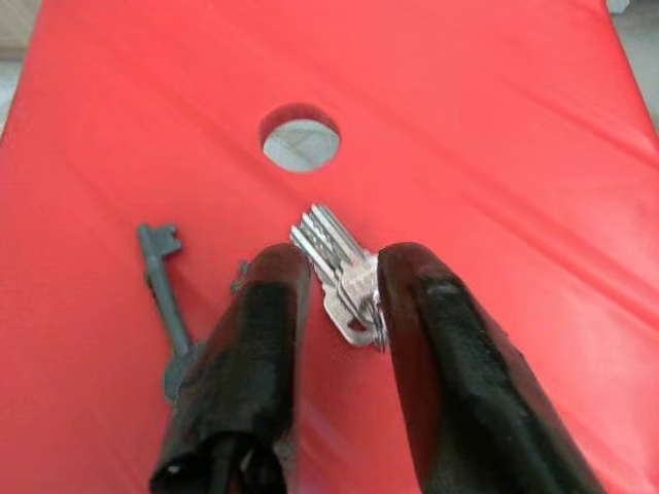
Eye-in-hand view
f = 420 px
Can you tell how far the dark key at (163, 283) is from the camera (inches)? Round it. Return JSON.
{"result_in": 5}
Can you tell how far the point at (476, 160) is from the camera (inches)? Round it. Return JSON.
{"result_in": 6}
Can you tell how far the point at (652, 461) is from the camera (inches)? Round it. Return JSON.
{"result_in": 4}
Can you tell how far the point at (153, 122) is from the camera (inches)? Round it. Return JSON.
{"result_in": 7}
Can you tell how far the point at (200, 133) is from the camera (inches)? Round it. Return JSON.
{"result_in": 6}
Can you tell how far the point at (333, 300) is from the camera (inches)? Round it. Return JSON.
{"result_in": 5}
